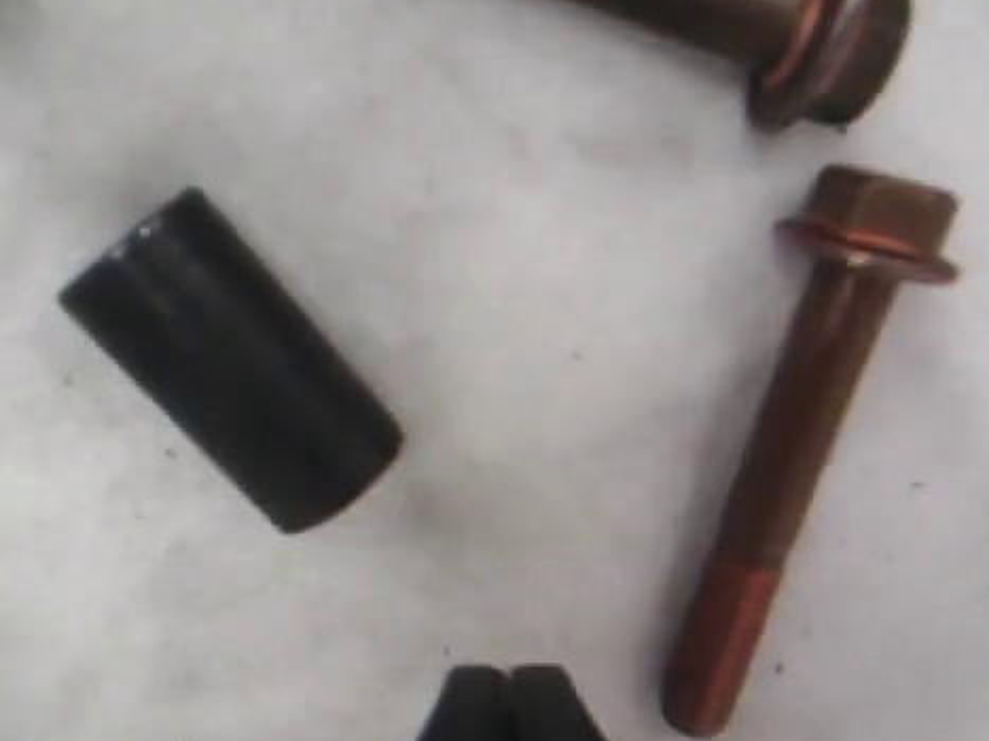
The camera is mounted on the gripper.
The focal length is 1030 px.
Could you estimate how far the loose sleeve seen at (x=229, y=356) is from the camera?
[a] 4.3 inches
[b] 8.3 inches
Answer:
a
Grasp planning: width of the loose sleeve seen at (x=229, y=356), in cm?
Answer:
1.8 centimetres
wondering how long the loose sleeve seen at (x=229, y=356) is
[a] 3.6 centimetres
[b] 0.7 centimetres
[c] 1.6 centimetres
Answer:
a
